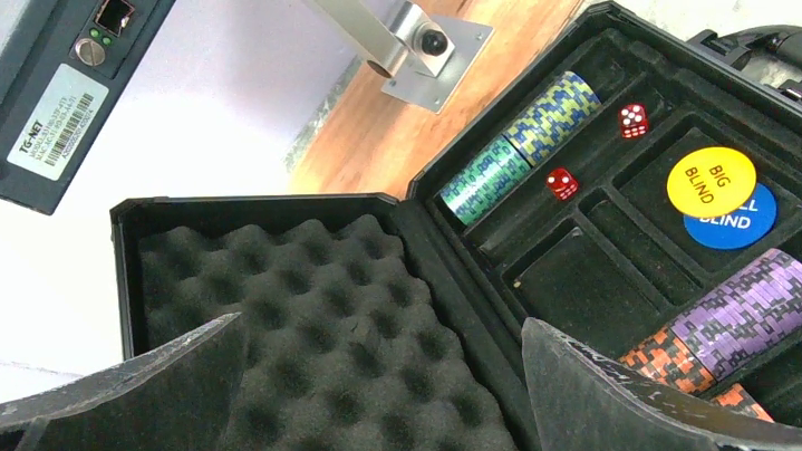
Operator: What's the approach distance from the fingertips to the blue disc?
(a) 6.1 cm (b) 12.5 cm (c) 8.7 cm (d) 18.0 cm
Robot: (b)
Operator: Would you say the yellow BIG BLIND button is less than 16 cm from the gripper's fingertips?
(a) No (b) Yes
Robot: (a)
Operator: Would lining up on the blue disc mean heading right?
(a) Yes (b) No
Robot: (a)
